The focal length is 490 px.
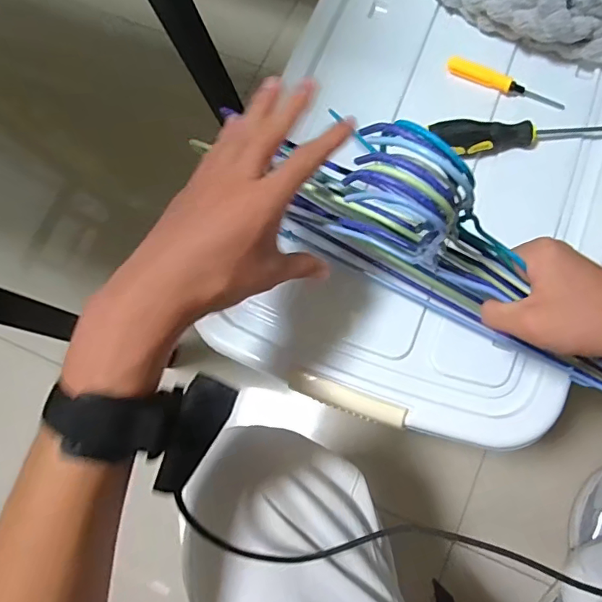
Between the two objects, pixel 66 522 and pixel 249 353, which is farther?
pixel 249 353

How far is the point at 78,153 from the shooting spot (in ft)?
6.232

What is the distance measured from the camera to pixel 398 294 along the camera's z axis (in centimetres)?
44.9

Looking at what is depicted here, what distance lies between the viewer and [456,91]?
50.2cm

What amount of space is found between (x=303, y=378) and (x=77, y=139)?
1.724 m

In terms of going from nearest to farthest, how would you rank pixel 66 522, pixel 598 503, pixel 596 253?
1. pixel 66 522
2. pixel 596 253
3. pixel 598 503

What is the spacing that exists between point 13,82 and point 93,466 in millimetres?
1720

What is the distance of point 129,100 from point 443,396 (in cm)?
185.1

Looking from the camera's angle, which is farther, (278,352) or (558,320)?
(278,352)

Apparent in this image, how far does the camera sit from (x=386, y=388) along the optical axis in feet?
1.435

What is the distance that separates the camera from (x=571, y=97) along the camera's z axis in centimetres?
47.7

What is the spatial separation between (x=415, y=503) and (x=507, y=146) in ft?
1.605

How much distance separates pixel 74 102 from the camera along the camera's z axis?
5.981 feet

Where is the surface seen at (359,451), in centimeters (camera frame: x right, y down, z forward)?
(8.8, 21.0, 67.4)

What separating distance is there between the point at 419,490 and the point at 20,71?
1689 mm

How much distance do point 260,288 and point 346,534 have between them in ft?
0.758

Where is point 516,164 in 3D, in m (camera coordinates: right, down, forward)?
(0.225, -0.141, 0.474)

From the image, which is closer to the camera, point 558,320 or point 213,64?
point 558,320

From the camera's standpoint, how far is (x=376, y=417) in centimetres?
43.4

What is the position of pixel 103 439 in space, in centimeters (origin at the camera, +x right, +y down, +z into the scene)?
(-9.8, 7.3, 28.0)

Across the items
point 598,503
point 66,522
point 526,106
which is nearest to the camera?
point 66,522

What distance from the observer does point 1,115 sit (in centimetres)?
168.0

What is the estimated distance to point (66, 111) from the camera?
1.820 metres
